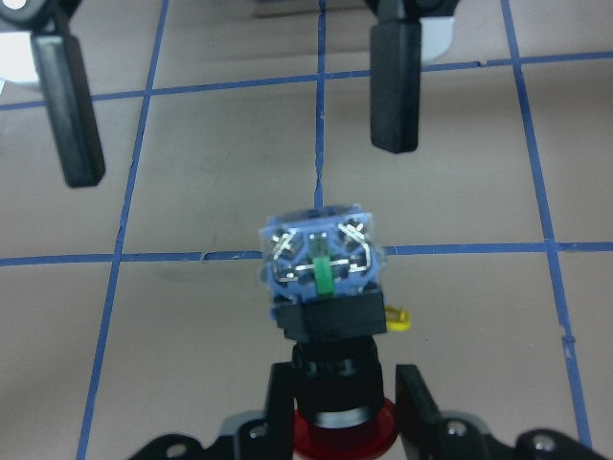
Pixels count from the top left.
When you look at this photo, can you tell me which of the two, the spot at pixel <145, 76> or the spot at pixel <112, 268>, is positioned farther away from the camera that took it? Reply in plain English.
=> The spot at pixel <145, 76> is further.
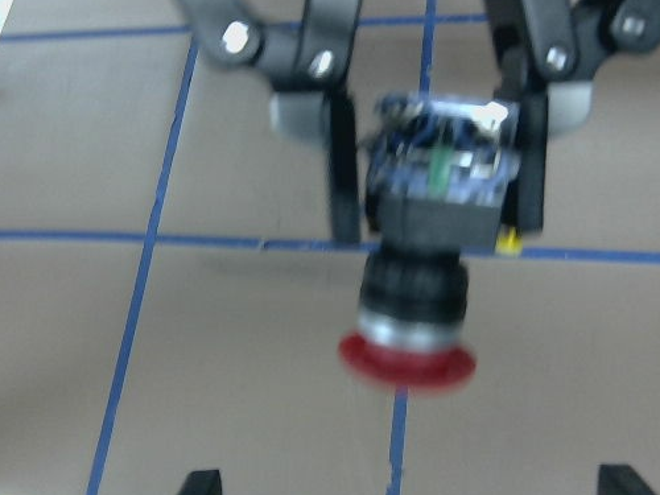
When you look at this photo, can you tell me which of the two, the spot at pixel <65, 388> or the spot at pixel <56, 130>, is positioned farther away from the camera that took it? Reply in plain English.
=> The spot at pixel <56, 130> is further.
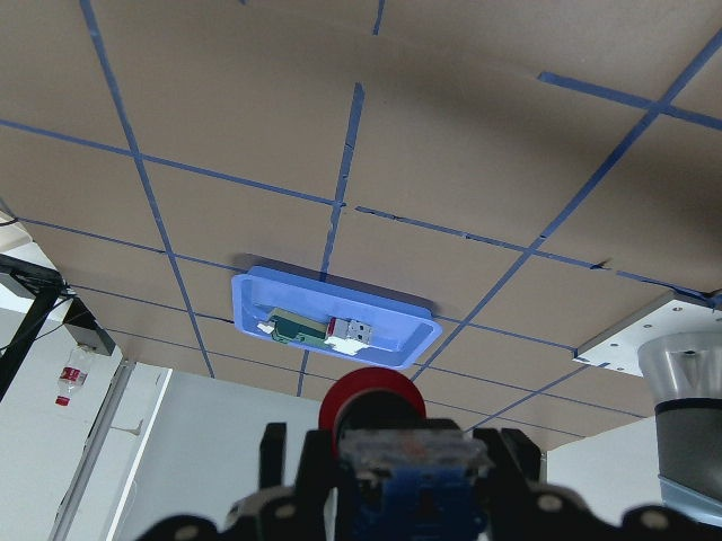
When you look at this photo, can you tell me which of the two, the spot at pixel <565, 175> or the spot at pixel <46, 197>, is positioned farther away from the camera that took it? Reply in plain English.
=> The spot at pixel <46, 197> is further.
